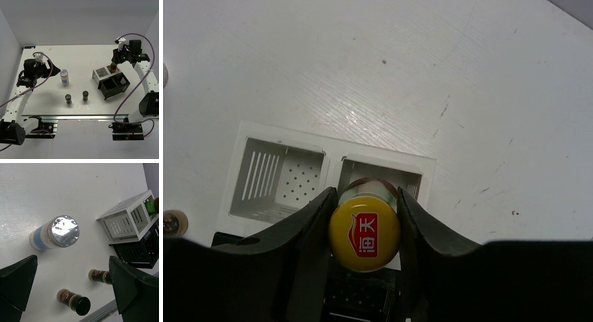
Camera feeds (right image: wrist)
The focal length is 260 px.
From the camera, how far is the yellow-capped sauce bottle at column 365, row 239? Roughly 11 cm.
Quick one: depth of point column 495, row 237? Roughly 37 cm.
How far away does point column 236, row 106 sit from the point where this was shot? Roughly 38 cm.
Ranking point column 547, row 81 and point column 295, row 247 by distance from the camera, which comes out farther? Point column 547, row 81.
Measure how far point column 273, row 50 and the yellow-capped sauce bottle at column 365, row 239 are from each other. Roughly 36 cm.
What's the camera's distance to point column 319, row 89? Roughly 38 cm.
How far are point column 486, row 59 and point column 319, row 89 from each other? Roughly 25 cm.
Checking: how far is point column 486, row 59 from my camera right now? Roughly 38 cm.
